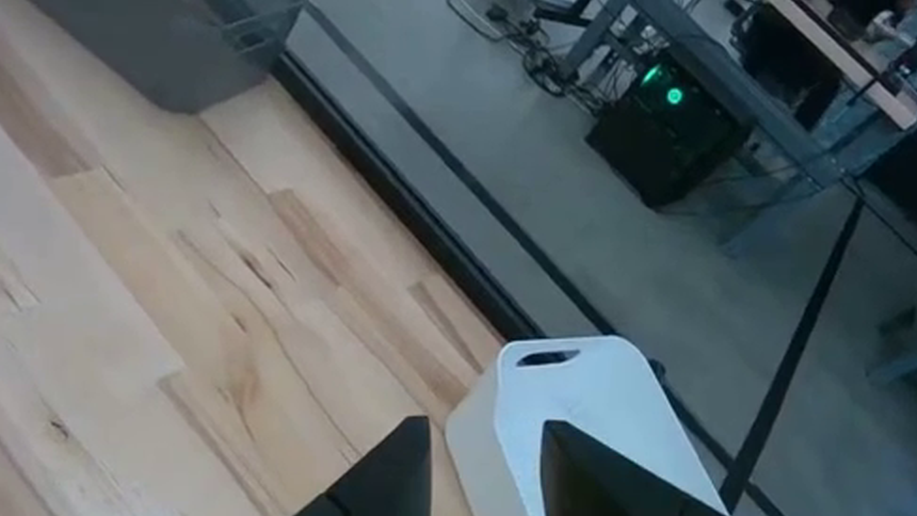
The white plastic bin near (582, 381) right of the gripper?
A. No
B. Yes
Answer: B.
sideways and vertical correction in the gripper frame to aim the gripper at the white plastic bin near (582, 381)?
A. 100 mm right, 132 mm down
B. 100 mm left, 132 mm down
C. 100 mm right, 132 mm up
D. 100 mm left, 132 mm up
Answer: A.
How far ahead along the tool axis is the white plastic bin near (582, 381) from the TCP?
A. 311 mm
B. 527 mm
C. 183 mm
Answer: A.
